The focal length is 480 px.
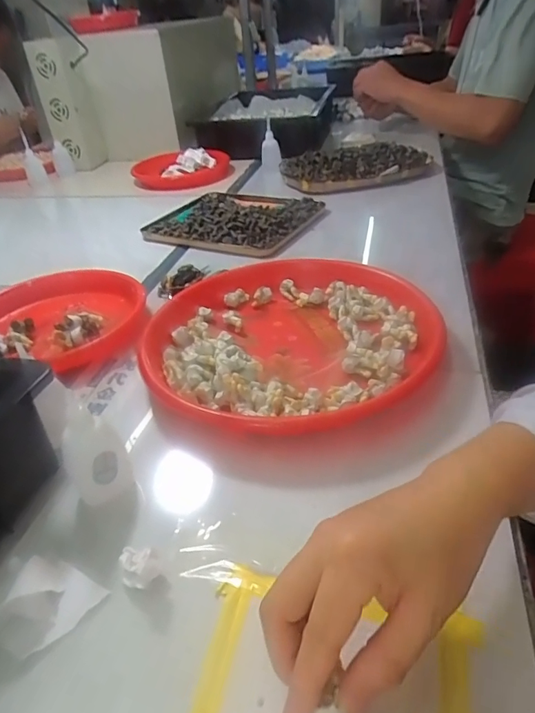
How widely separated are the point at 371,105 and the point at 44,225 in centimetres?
88.4

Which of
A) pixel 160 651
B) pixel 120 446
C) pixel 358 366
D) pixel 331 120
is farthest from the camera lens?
pixel 331 120

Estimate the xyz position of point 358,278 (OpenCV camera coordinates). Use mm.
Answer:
(110, -94, 579)

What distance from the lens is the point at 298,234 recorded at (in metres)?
0.745

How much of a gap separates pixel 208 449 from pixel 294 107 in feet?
4.278

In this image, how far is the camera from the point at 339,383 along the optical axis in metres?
0.448

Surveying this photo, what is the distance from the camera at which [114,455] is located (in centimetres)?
35.1

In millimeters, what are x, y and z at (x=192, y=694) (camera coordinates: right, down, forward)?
(-40, 179, 255)

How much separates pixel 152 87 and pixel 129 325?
2.743 ft

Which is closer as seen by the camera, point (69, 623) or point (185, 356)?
point (69, 623)

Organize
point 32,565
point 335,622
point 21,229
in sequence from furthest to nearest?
1. point 21,229
2. point 32,565
3. point 335,622

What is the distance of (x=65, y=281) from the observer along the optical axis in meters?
0.617

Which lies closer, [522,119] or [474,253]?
[522,119]

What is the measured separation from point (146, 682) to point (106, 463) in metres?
0.143

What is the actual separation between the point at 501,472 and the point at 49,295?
1.842 ft

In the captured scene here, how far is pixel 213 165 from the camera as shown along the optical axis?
1.127 metres

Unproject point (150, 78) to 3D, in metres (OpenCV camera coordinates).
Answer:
(-0.268, -0.639, 1.102)

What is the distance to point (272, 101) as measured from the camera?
57.08 inches

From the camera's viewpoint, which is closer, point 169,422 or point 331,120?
point 169,422

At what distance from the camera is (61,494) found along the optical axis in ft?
1.189

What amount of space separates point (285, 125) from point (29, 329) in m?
0.811

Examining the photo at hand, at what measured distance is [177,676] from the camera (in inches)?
10.29

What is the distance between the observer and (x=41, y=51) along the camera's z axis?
1.092 m
